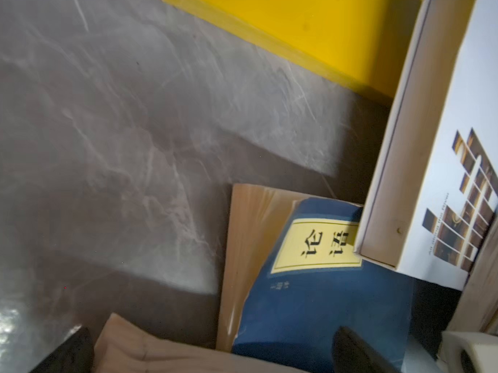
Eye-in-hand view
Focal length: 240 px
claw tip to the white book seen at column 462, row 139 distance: 7.5 in
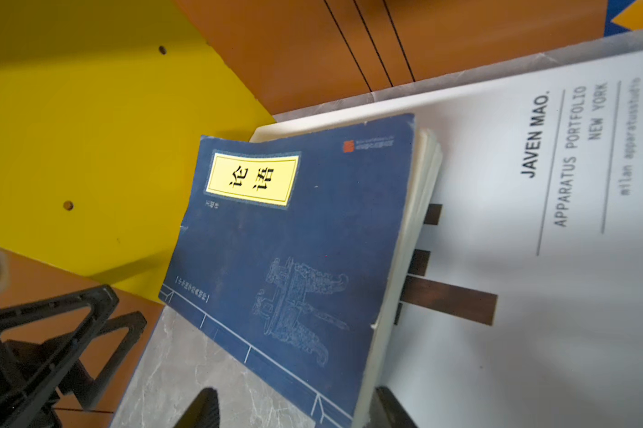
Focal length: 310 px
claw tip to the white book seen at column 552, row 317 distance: 4.0 in
